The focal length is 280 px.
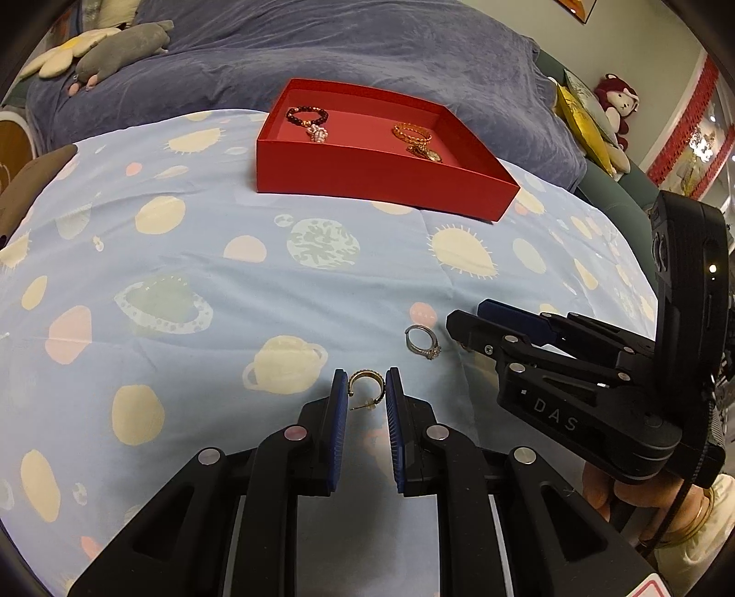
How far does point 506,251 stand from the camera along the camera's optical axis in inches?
10.00

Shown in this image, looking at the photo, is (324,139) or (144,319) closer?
(144,319)

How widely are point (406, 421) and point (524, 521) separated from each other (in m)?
0.048

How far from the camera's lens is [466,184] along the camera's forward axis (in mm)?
227

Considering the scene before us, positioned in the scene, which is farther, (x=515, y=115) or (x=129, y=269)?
(x=515, y=115)

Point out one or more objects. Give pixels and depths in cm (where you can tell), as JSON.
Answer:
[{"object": "red box", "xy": [367, 177], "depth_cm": 21.3}, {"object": "gold hoop earring", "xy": [364, 385]}, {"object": "watch", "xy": [433, 155]}, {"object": "silver stone ring", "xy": [422, 342]}, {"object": "dark bead bracelet", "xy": [306, 117]}]

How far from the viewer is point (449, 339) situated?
0.585 feet

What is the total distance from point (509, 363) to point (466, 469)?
55 mm

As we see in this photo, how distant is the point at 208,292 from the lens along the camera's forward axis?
150 millimetres

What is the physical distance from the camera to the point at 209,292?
0.492 ft

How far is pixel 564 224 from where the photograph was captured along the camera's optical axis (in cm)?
35.5

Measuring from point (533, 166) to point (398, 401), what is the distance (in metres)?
1.110

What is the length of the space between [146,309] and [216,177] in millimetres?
139

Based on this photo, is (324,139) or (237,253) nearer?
(237,253)

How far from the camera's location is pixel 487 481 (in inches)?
2.49

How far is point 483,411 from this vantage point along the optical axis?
0.156m

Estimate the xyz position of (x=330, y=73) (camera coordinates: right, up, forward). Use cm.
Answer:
(-10.3, 63.5, 56.8)

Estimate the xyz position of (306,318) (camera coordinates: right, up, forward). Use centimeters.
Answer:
(-3.5, -0.5, 15.9)
